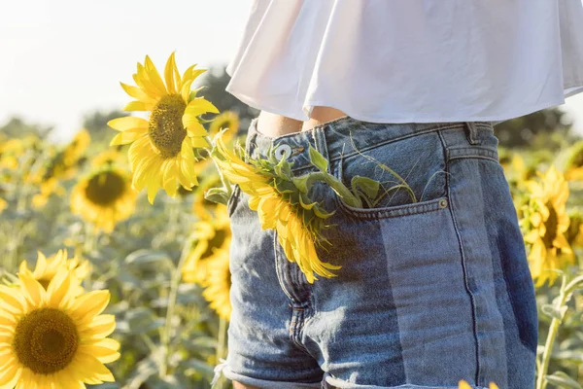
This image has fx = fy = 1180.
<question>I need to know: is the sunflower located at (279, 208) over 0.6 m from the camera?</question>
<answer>Yes.</answer>
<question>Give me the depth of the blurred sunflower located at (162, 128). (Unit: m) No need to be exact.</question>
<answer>1.4</answer>
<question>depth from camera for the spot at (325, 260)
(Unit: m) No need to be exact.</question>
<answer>1.3</answer>
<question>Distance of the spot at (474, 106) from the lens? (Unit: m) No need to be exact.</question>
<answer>1.2</answer>
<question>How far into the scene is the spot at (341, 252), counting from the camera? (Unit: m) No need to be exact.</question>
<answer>1.3</answer>
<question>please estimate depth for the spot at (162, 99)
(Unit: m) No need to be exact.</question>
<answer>1.4</answer>
